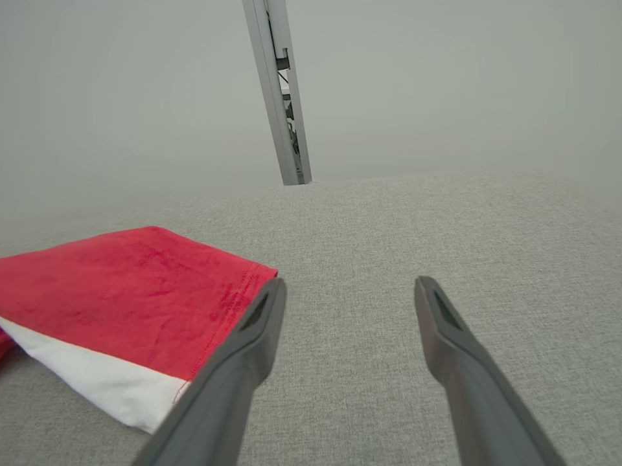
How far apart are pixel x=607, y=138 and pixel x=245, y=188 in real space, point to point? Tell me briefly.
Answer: About 80.9 cm.
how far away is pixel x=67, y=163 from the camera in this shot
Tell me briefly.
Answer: About 74.5 cm.
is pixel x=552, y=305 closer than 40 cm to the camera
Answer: yes
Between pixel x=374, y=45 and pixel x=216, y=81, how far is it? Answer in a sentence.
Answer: They're about 30.1 cm apart.
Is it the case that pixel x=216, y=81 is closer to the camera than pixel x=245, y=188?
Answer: yes
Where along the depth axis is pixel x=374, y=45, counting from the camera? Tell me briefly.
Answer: 59.6 cm.
